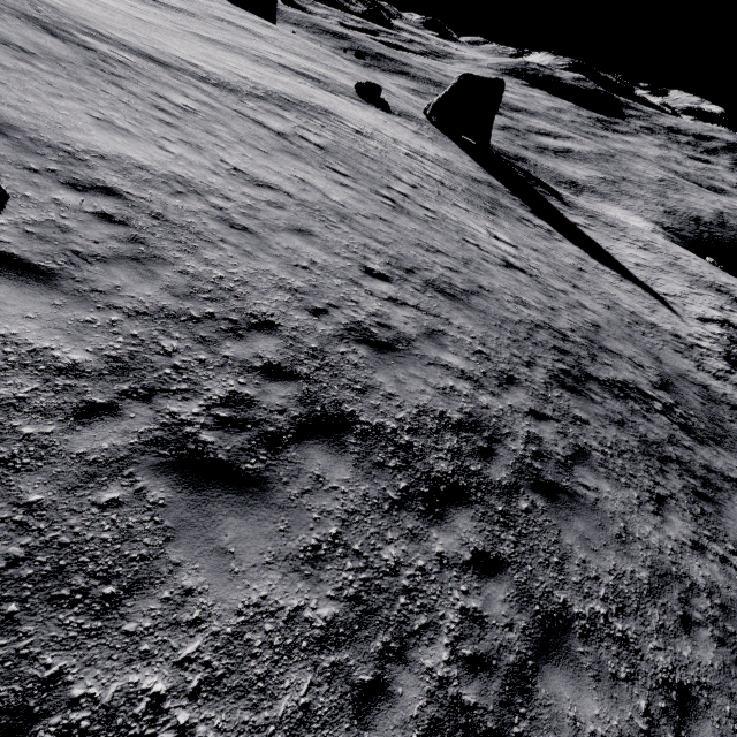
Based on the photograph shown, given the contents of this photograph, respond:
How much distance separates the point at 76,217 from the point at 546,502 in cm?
943

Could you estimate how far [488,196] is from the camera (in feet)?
81.7

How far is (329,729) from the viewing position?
11.0 feet

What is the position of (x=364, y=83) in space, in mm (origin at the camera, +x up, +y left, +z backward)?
(28907, 409, -37375)

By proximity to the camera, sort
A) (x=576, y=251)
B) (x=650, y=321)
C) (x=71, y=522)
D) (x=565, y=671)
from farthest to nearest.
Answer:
(x=576, y=251)
(x=650, y=321)
(x=565, y=671)
(x=71, y=522)

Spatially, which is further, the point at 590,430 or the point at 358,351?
the point at 590,430

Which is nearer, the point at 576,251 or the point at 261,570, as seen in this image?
the point at 261,570

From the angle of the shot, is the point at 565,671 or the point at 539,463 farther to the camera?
the point at 539,463

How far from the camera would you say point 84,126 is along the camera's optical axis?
26.7ft

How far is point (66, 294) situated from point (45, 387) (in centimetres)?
166

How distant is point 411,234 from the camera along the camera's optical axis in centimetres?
1274

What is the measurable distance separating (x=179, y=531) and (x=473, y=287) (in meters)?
10.6

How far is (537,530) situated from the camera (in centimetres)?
604

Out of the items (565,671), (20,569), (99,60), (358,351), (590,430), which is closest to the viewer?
(20,569)

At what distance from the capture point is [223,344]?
5.73m

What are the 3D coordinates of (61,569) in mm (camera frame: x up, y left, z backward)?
(-1754, 2679, -3217)

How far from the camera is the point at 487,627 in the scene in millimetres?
4645

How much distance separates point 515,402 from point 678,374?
12.5 metres

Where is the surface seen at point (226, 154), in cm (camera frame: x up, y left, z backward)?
(612, 408, -1056)

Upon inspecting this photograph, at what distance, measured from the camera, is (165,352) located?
5156 mm

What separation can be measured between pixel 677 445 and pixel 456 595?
10006 millimetres

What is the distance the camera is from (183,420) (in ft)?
15.1

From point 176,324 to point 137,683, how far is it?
4.28m
